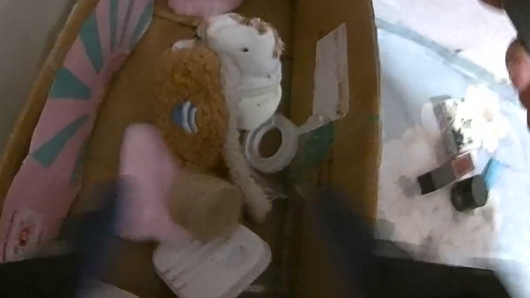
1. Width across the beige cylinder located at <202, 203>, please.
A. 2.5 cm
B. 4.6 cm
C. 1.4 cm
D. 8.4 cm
B. 4.6 cm
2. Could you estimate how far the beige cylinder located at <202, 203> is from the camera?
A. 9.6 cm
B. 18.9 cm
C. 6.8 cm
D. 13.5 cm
B. 18.9 cm
